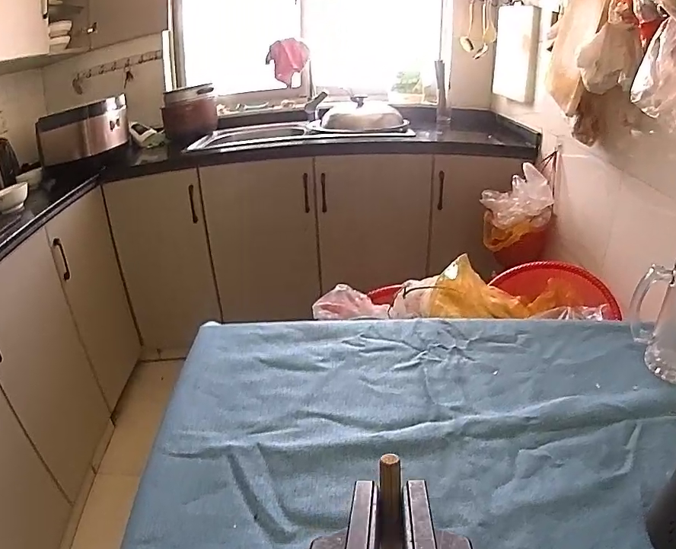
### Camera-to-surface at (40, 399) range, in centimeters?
approximately 103cm

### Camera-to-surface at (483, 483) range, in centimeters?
approximately 37cm

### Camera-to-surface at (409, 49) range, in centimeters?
approximately 182cm

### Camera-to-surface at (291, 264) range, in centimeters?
approximately 159cm

